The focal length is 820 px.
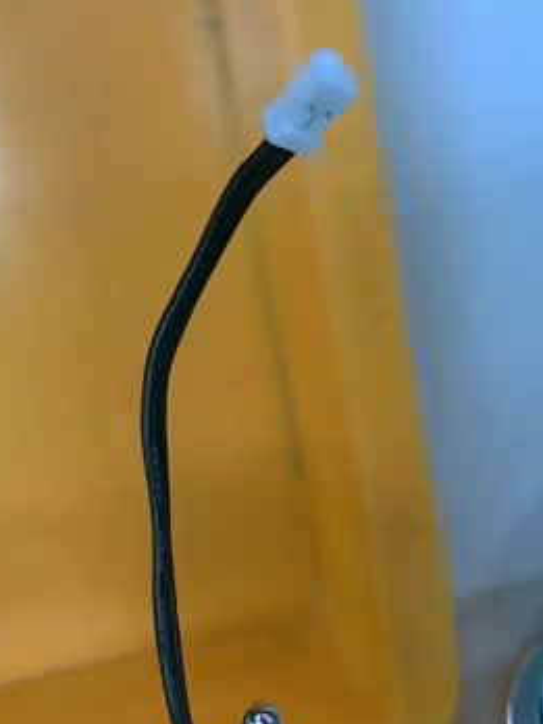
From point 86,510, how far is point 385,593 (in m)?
0.10

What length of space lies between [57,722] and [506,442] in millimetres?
162

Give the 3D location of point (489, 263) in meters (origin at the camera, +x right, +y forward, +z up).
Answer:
(0.064, 0.247, 0.029)

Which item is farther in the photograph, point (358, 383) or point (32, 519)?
point (32, 519)

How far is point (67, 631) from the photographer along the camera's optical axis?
0.812 feet

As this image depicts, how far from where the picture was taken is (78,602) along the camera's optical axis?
0.25m

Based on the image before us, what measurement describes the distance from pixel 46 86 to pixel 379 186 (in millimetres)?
100

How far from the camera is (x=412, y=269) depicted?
244 millimetres

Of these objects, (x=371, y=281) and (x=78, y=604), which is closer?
(x=371, y=281)

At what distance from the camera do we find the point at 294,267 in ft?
0.76

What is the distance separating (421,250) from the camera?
0.24m

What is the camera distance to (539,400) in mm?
258

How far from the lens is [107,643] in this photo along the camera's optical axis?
25.0 centimetres

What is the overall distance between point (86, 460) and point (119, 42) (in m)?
0.11

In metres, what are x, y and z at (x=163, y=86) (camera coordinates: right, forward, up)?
(-0.028, 0.223, 0.072)

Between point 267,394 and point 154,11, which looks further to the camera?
point 267,394

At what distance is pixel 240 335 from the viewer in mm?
239
